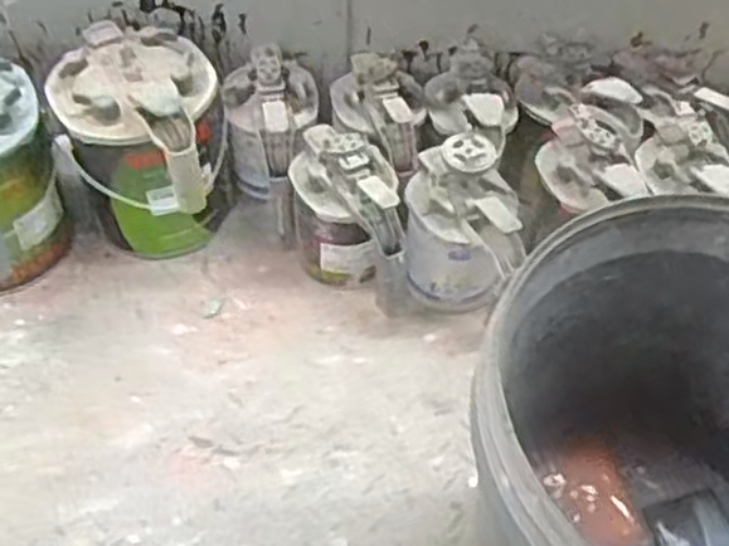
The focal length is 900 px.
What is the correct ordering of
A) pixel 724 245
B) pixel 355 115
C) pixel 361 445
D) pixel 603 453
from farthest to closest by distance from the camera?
pixel 355 115
pixel 361 445
pixel 603 453
pixel 724 245

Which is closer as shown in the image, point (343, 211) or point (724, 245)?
point (724, 245)

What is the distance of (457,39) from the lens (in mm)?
1077

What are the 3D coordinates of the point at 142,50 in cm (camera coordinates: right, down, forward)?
(-23.5, -23.8, 95.9)

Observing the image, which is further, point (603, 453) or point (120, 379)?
point (120, 379)

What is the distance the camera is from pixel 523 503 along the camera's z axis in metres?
0.497

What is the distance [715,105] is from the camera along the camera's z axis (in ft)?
3.341

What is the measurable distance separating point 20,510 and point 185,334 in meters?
0.231

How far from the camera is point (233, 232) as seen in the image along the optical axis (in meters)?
1.078

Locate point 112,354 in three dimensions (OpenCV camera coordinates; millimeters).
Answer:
(-262, 83, 975)

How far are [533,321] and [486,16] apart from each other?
52.9 centimetres

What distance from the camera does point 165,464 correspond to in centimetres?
90.6

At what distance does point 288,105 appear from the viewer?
3.278ft

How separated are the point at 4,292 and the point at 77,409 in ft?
0.562

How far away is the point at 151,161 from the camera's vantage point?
0.927 metres

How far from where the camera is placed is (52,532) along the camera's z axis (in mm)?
863

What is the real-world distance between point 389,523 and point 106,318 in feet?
1.243

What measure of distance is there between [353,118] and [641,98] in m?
0.332

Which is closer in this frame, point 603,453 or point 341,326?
point 603,453

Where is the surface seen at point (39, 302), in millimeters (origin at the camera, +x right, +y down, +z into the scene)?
(-348, 29, 1003)

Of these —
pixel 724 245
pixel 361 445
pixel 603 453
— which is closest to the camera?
pixel 724 245

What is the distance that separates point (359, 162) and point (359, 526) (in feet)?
1.171

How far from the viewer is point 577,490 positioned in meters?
0.812
